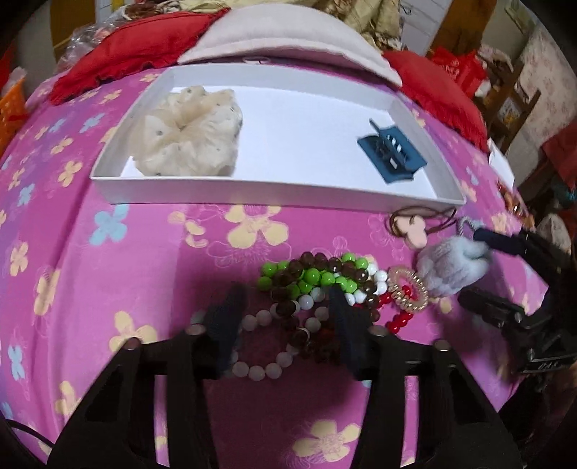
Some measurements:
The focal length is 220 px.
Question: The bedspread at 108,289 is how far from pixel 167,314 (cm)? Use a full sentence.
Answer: In the real scene, pixel 167,314 and the bedspread at 108,289 are separated by 4.9 centimetres, point to point.

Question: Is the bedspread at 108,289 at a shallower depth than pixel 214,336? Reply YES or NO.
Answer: NO

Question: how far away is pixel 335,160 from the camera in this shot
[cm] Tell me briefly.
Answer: Pixel 335,160 appears at a camera distance of 20.0 centimetres.

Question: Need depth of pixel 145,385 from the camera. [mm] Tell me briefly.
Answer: In camera coordinates, pixel 145,385 has a depth of 52 millimetres.

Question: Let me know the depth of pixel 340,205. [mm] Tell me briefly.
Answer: Pixel 340,205 sits 168 millimetres from the camera.

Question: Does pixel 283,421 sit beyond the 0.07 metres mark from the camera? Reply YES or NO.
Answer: YES

